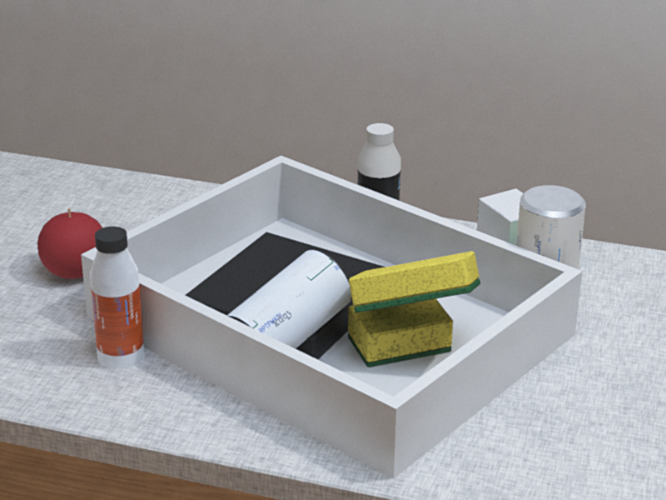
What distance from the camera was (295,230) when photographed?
62.25 inches

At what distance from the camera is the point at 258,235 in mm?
1570

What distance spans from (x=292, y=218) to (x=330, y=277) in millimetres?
276

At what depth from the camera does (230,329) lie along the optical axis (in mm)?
1272

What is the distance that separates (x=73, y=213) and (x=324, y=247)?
27.9 cm

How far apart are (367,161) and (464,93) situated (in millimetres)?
395

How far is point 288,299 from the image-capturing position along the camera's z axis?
1306 mm

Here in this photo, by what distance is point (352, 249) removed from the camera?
154.3 centimetres

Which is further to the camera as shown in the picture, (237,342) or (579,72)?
(579,72)

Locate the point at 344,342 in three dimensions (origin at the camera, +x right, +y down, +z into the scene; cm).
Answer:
(1.1, 9.3, 138.0)

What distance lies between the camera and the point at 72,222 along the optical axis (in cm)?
146.0

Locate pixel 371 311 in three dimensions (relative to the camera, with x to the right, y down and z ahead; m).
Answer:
(0.038, 0.060, 1.361)

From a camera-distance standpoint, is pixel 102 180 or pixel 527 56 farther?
pixel 527 56

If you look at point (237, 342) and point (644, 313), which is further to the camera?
point (644, 313)

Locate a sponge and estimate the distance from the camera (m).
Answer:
[400,332], 1.334 m

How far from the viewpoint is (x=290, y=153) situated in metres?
2.022

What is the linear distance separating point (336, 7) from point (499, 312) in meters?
0.629

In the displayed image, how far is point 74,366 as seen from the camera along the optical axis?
4.419ft
